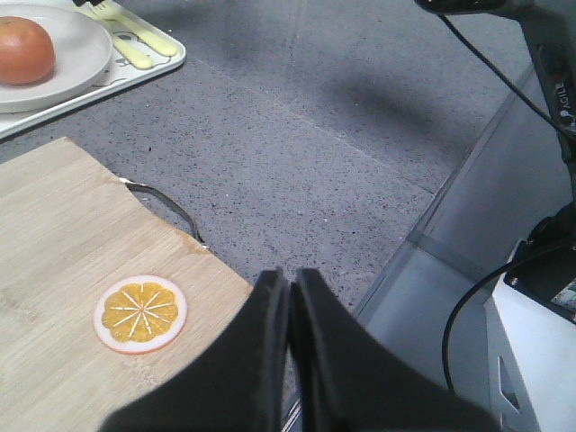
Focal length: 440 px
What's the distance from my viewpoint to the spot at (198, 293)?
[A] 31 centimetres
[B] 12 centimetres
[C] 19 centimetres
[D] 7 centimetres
A
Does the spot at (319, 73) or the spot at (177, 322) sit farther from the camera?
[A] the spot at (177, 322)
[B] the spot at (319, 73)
B
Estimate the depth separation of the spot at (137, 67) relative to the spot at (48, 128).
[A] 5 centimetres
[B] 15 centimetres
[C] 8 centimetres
C
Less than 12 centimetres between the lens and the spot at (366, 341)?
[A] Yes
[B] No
A
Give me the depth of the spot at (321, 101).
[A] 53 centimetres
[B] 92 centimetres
A
